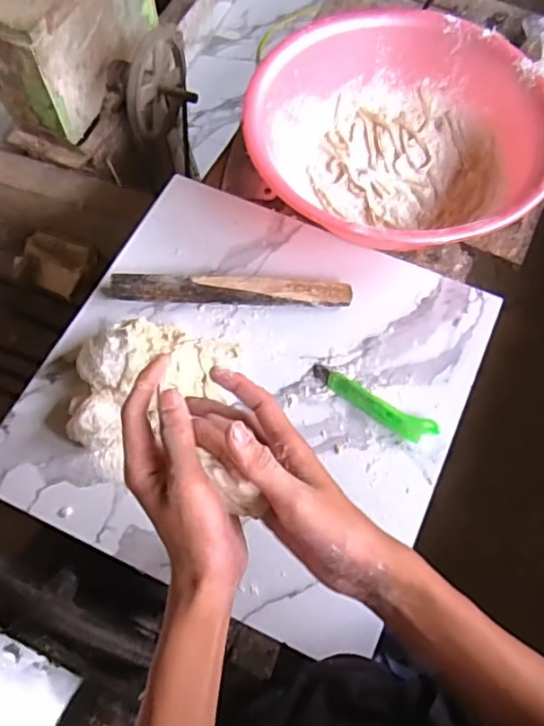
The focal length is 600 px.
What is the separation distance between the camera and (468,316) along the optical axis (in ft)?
2.576

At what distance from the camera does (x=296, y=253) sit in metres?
0.819

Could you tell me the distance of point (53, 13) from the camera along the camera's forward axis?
3.122 feet

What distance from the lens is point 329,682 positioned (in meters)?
0.522

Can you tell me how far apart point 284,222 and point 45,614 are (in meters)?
0.559

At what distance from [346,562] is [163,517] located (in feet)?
0.377

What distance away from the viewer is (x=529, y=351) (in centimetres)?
193.5

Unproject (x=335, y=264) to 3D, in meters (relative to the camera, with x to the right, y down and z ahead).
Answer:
(0.086, -0.133, 0.810)

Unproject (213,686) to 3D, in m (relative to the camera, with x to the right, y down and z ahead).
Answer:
(-0.036, 0.201, 0.379)

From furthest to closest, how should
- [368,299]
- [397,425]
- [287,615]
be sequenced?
[368,299] > [397,425] > [287,615]

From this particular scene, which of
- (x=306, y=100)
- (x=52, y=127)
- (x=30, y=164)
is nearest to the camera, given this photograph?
(x=306, y=100)

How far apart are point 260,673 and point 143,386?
2.780ft

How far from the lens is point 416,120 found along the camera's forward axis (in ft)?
3.044

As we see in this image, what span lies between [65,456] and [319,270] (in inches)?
15.53

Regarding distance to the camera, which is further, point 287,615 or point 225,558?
point 287,615

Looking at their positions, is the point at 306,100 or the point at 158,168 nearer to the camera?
the point at 306,100

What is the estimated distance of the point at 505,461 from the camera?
6.420ft

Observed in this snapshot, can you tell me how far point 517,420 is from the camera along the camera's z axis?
1958 mm

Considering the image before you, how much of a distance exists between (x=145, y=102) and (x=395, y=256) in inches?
23.09

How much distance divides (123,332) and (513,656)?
0.510m

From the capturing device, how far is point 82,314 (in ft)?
2.541

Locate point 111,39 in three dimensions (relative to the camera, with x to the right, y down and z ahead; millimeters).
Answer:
(-295, -597, 1123)

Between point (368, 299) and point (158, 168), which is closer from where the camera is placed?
point (368, 299)
